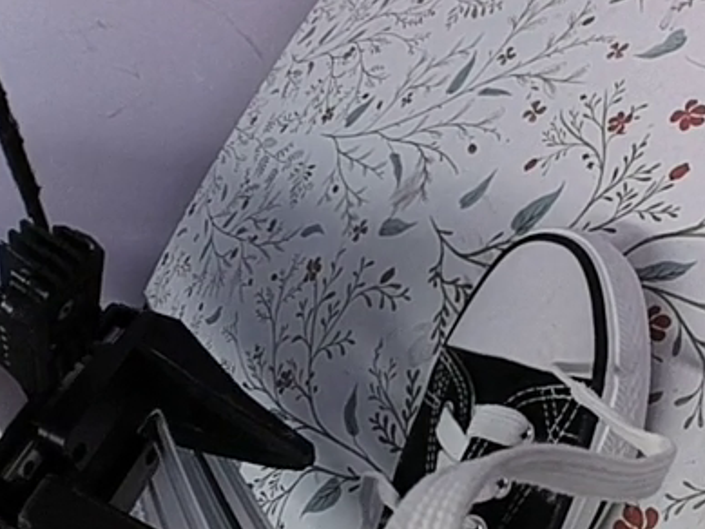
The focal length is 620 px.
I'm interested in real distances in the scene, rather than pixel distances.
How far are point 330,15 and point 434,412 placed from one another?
539 mm

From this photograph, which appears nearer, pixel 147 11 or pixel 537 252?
pixel 537 252

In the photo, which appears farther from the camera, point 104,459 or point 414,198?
point 414,198

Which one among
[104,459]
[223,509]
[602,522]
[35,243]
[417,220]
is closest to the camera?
[35,243]

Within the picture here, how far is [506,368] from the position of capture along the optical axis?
0.191 metres

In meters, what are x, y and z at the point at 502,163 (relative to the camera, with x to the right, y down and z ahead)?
(0.076, -0.052, 0.308)

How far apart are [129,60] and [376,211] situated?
1.587 feet

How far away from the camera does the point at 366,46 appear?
519mm

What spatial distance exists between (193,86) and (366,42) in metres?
0.309

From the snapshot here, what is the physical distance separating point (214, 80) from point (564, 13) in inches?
20.91

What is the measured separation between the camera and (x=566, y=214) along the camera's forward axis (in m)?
0.259

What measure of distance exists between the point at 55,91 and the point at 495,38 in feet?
1.777

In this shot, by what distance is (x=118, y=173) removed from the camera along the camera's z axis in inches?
28.82

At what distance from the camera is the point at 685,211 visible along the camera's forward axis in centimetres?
21.2

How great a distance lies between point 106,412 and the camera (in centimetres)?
21.2

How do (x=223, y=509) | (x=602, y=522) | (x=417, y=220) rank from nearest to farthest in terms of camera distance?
(x=602, y=522) → (x=417, y=220) → (x=223, y=509)

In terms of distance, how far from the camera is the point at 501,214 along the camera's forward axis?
0.959 ft

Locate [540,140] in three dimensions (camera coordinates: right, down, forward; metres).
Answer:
(0.092, -0.063, 0.293)

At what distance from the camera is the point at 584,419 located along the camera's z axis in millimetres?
168

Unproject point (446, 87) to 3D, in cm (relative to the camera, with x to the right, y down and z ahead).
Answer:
(5.9, -11.5, 38.6)

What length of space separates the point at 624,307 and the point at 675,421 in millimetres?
45

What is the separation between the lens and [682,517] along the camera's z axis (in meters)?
0.162

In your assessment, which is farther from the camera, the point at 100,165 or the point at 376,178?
the point at 100,165
